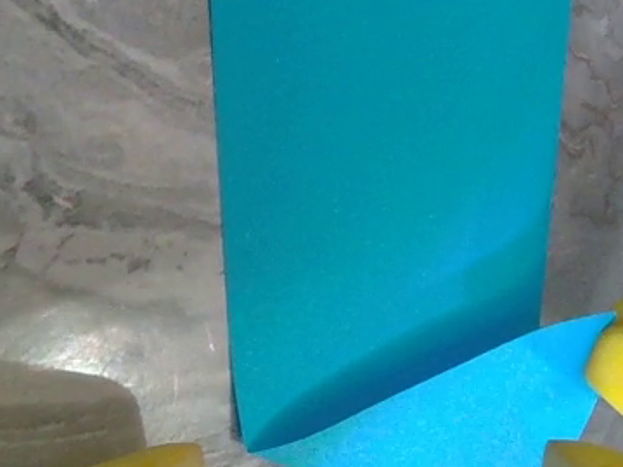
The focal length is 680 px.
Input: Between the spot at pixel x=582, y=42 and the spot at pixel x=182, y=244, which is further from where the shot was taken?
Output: the spot at pixel x=582, y=42
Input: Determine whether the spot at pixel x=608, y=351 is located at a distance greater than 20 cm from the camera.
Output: no
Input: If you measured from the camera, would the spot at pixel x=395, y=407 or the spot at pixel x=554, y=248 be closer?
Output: the spot at pixel x=395, y=407
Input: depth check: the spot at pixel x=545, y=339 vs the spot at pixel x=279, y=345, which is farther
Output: the spot at pixel x=545, y=339
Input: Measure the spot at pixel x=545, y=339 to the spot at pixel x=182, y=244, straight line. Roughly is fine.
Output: around 9 cm
